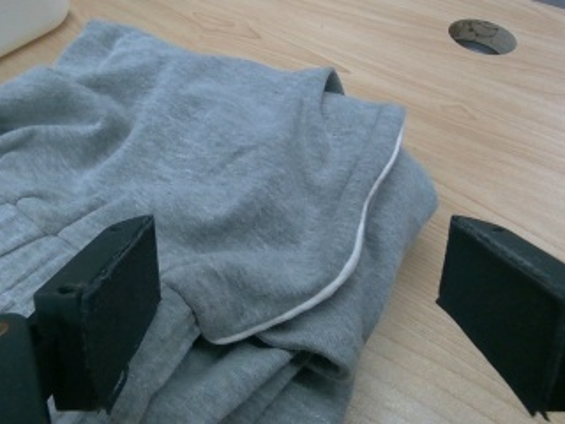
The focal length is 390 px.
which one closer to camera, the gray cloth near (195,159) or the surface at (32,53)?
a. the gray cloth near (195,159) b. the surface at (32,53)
a. the gray cloth near (195,159)
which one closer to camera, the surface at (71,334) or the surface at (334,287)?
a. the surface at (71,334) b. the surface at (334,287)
a. the surface at (71,334)
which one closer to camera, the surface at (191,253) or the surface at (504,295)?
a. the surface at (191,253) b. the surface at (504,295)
b. the surface at (504,295)
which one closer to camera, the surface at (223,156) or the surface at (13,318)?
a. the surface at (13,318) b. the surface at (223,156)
a. the surface at (13,318)
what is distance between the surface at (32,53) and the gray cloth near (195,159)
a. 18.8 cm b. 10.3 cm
a. 18.8 cm
